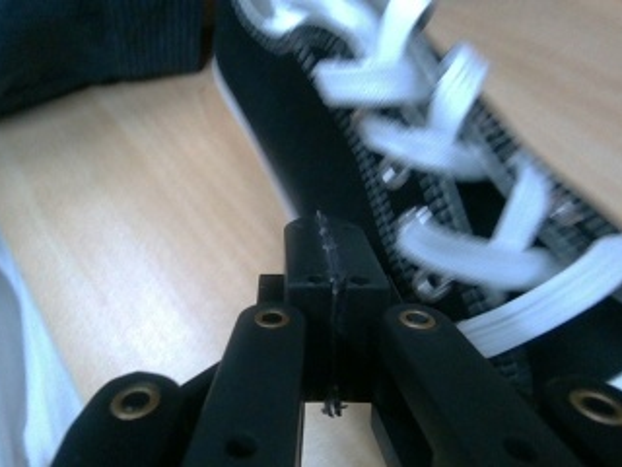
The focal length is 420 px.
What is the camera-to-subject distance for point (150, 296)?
17.5 cm

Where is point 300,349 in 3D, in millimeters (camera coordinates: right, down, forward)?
(-2, 18, 66)

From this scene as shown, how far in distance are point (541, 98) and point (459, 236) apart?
13.8 centimetres

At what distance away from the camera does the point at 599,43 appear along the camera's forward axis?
205 millimetres

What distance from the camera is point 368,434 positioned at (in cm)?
14.4

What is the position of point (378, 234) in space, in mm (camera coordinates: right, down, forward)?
(17, 0, 108)

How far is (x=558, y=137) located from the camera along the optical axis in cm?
18.7

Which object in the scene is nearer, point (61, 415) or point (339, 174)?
point (339, 174)

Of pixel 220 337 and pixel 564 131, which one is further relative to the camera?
pixel 564 131

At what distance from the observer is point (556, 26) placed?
21.2 centimetres

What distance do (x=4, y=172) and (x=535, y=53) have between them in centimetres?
27.6

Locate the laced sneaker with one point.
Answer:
[451, 195]

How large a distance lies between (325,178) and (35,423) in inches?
6.91

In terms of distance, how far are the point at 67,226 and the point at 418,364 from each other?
0.190 m

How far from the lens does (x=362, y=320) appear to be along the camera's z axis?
81 mm

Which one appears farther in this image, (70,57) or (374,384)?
(70,57)

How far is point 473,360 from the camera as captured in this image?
6.5 cm

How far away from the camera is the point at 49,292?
181 mm
